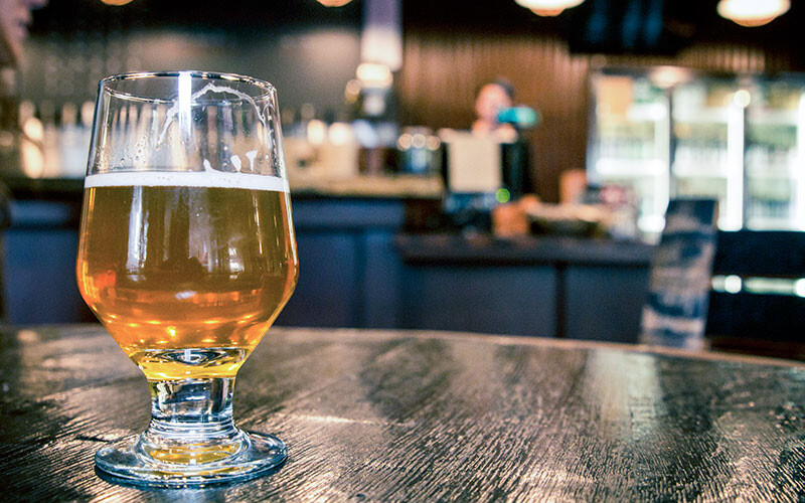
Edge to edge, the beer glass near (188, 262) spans 3 inches.
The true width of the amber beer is 3 inches.
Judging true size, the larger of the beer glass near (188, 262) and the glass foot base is the beer glass.
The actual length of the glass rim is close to 3 inches.
